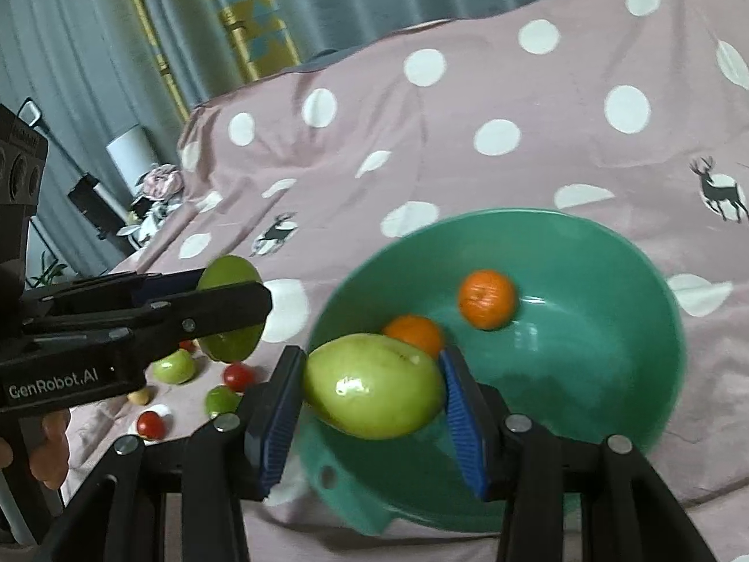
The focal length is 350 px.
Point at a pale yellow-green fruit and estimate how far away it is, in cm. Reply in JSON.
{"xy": [373, 402], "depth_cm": 9.5}
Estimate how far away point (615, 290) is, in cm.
18.4
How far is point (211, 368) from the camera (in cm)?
32.3
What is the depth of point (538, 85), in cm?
43.2
